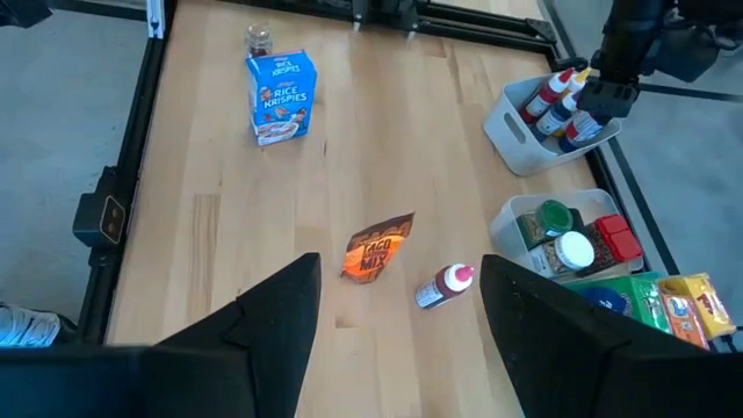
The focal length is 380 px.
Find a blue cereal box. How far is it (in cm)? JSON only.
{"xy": [282, 71], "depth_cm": 43.3}
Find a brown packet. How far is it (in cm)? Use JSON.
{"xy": [375, 243], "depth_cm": 41.4}
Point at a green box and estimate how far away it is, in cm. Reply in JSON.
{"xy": [635, 286], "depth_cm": 42.4}
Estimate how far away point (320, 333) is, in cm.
43.8
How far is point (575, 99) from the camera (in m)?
0.592
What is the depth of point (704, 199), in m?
2.080
